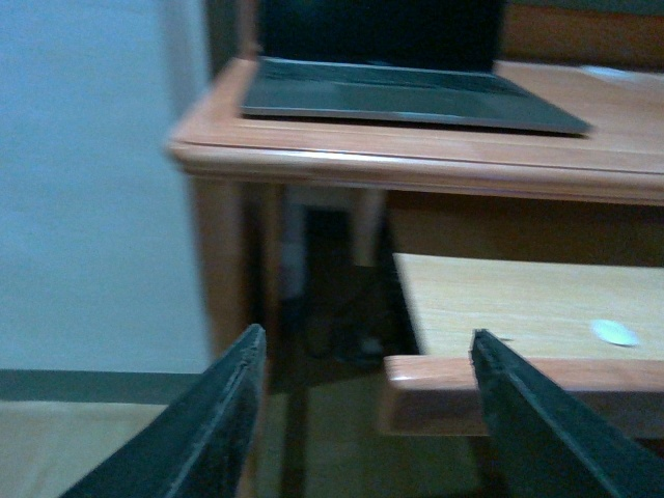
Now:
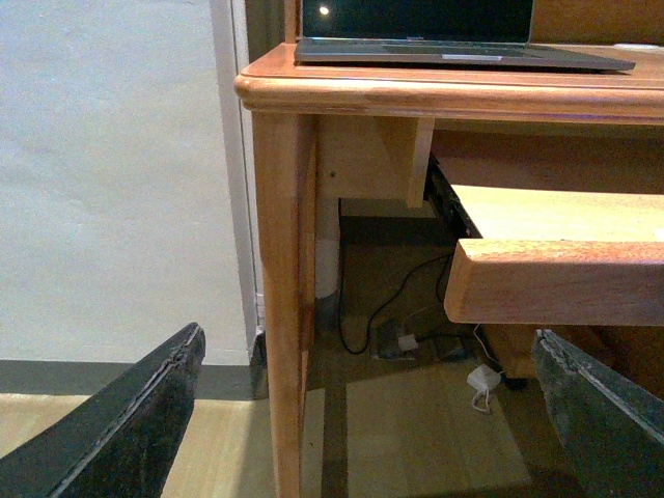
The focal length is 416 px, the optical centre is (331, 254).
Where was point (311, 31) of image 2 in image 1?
[269, 49]
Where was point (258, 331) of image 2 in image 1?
hidden
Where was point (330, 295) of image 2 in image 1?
[295, 299]
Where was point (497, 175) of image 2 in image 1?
[449, 239]
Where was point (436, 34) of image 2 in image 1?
[401, 58]
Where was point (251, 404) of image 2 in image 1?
hidden
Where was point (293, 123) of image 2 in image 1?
[233, 189]
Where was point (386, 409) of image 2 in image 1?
[347, 415]
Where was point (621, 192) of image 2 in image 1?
[571, 263]
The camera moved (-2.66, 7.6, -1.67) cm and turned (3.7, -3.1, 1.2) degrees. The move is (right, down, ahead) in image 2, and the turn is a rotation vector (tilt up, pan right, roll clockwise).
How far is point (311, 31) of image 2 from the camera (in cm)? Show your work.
In image 1: (269, 49)
Lens distortion: small
Corrected for the turn = (269, 49) rotated by (-3.7, 3.1, -1.2) degrees = (289, 84)
Parallax in y = 84 − 31 = 53 px
Pixels from centre = 84 − 254 = -170 px
Depth = (focal length × move down − pixels from centre × move ahead) / parallax = (416 × 7.6 − (-170) × (-1.67)) / 53 = (3161.6 − 283.9) / 53 = 2877.7 / 53 = 54.3 cm
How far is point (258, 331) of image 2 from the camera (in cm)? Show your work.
In image 1: hidden, so can't triangulate
Estimated depth ≈ 88.4 cm
